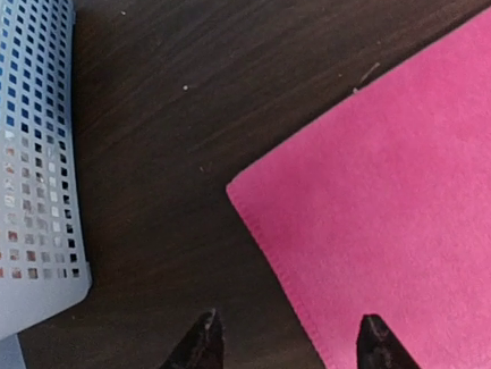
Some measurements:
The Euclidean distance from the gripper fingertips to the pink towel at (458, 203) is 10.3 cm.
From the end effector fingertips to the basket at (32, 268) it is 17.8 cm.
